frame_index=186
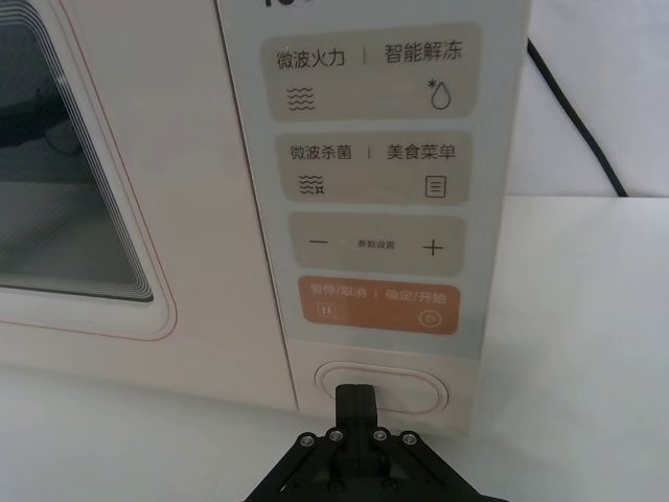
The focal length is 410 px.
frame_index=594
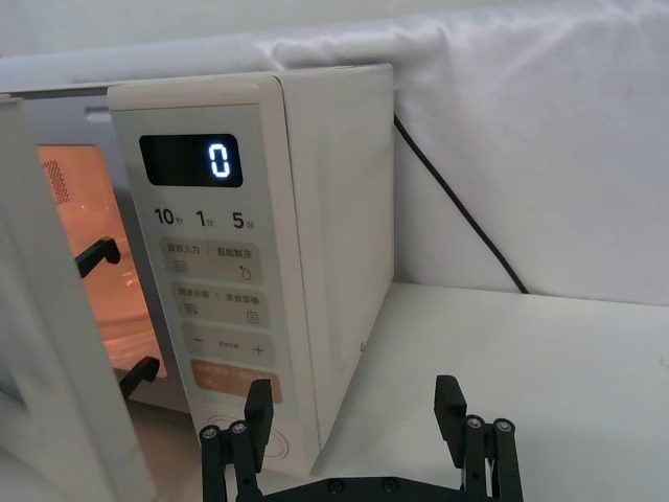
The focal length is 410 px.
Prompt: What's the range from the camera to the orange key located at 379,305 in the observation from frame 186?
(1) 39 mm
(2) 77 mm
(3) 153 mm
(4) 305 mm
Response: (3)

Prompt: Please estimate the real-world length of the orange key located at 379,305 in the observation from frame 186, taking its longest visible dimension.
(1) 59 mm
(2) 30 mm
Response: (1)

